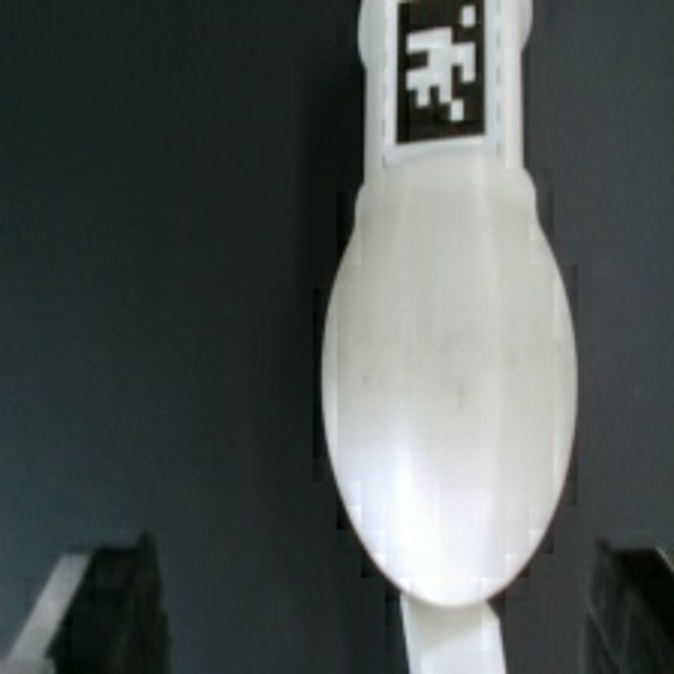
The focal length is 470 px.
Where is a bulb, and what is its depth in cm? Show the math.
Position in the image: (452, 362)
Endpoints: (326, 337), (573, 337)
Apparent span = 573 - 326 = 247 px
Actual span ~ 5.3 cm
Depth = focal length * actual span / apparent span = 470 * 5.3 / 247 = 10.1 cm
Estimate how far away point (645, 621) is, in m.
0.072
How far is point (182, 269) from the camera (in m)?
0.148
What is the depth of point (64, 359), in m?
0.146
